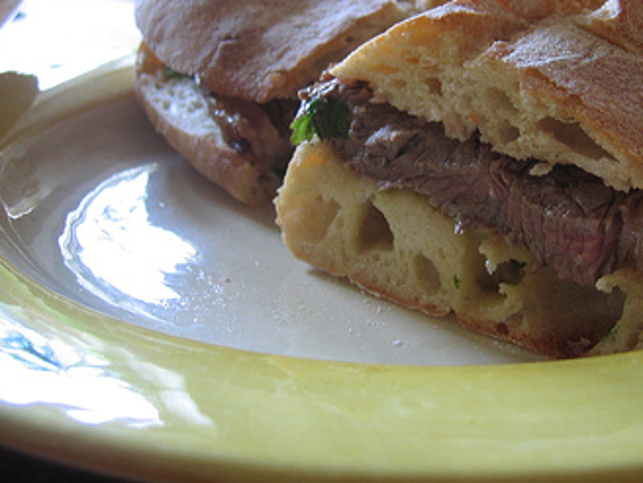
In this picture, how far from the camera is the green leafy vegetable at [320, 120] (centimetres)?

It's roughly 31.6 cm from the lens.

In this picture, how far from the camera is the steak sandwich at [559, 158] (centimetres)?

It's roughly 27.7 cm from the lens.

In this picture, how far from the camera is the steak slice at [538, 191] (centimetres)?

It's roughly 28.2 cm from the lens.

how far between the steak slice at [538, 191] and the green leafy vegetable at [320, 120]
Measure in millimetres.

Approximately 59 mm.

